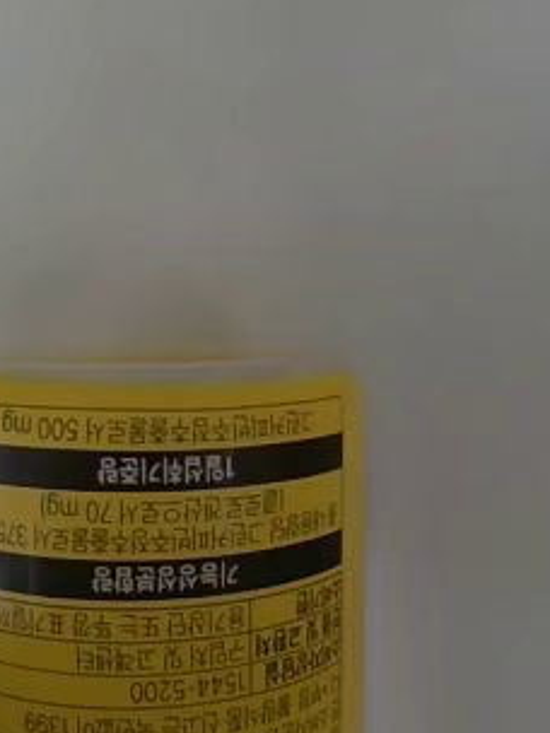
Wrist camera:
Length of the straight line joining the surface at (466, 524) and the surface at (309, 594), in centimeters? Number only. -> 5.8
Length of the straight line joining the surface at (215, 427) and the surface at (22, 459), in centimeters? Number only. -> 2.3
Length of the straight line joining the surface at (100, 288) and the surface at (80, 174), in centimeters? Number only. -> 2.1
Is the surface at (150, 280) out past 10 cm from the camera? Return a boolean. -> true
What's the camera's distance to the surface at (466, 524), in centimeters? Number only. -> 17.3
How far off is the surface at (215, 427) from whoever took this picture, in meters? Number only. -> 0.114
